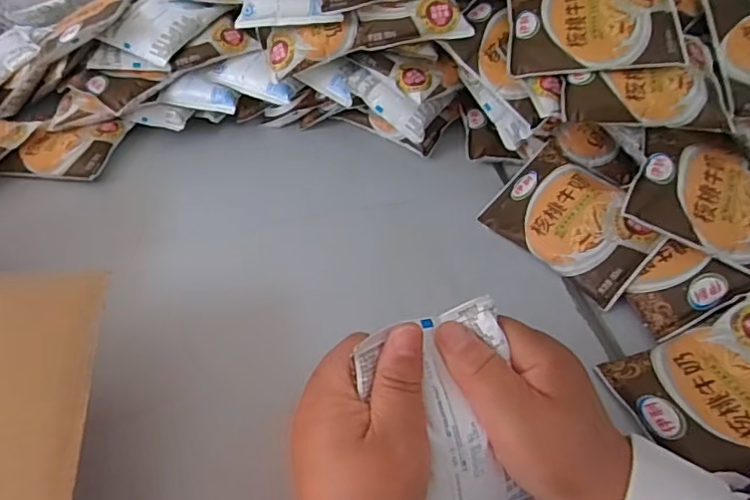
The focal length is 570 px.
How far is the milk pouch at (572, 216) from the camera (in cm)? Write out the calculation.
Edges: (513, 177), (642, 268)
Real size ~ 13.3 cm
Apparent size = sqrt((642 - 513)**2 + (268 - 177)**2) = 158 px
Distance = focal length * real size / apparent size = 570 * 13.3 / 158 = 48.0 cm
